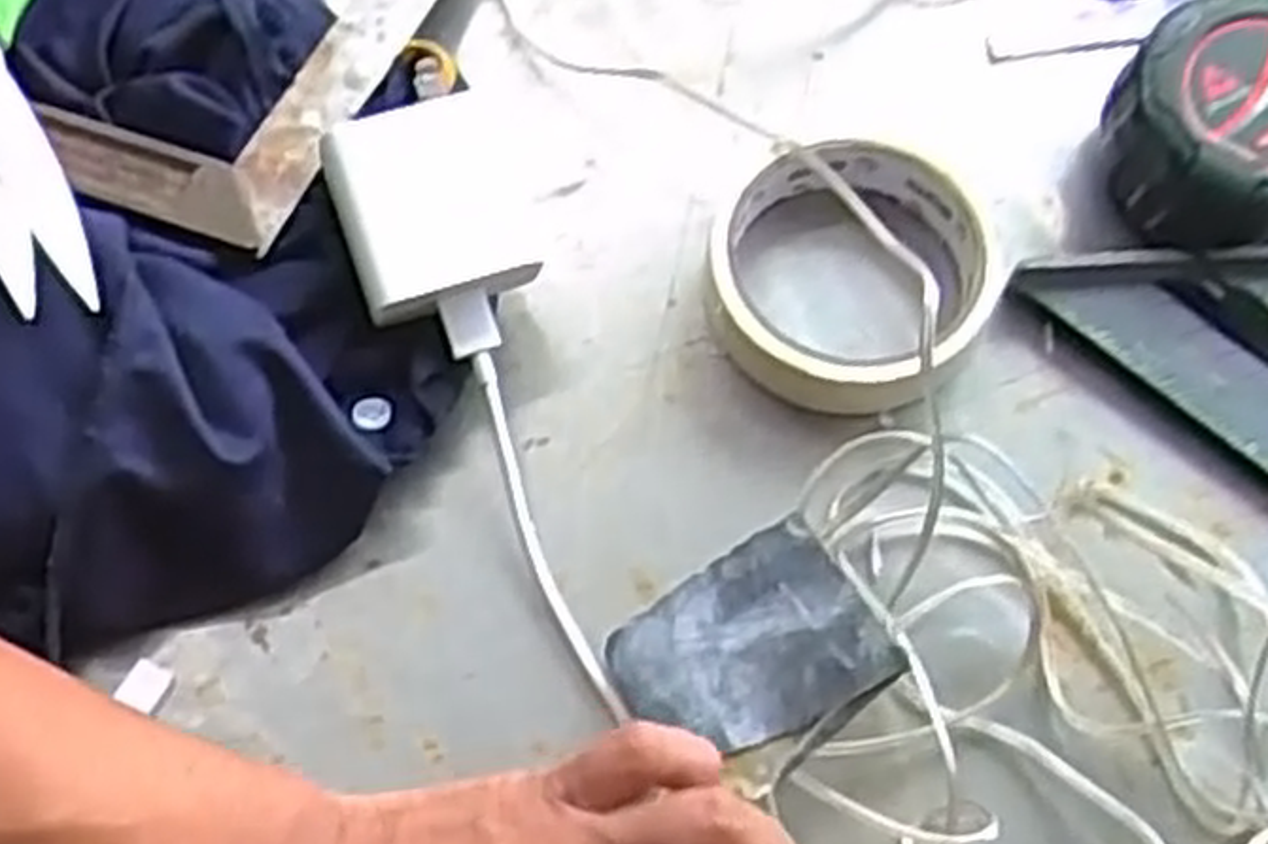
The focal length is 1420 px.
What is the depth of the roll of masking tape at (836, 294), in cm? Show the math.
Edge pixels: (705, 277), (1003, 277)
True size ≈ 9.4 cm
Size in the image = 1003 - 705 = 298 px
Depth = focal length * true size / size in the image = 1420 * 9.4 / 298 = 44.8 cm
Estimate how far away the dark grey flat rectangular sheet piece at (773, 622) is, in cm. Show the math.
Edge pixels: (638, 719), (850, 577)
True size ≈ 7.3 cm
Size in the image = sqrt((850 - 638)^2 + (719 - 577)^2) = 255 px
Depth = focal length * true size / size in the image = 1420 * 7.3 / 255 = 40.7 cm
